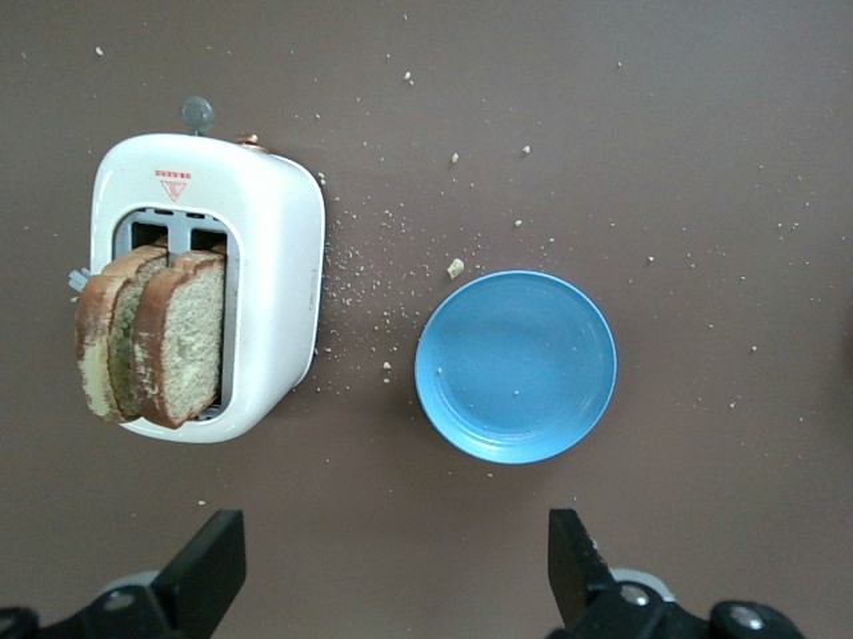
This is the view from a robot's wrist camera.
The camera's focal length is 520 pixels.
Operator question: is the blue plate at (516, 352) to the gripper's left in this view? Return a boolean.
False

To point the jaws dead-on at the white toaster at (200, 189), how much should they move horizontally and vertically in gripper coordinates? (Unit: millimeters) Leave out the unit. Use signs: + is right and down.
-143, -136

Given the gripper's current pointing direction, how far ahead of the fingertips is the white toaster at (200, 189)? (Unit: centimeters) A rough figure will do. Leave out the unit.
19

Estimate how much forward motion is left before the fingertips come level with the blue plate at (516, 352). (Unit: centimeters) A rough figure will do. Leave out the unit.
36

